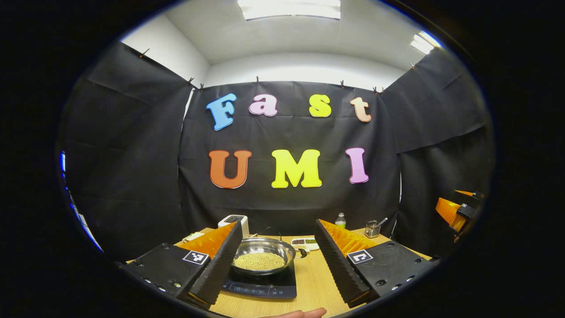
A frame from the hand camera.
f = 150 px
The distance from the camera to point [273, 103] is 1.075 metres.
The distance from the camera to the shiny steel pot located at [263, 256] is 0.443 metres.
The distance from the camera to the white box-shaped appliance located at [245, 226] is 0.663 metres.
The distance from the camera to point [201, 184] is 0.862 metres.
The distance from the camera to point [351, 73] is 1.337 metres.
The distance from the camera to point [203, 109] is 1.033 metres.
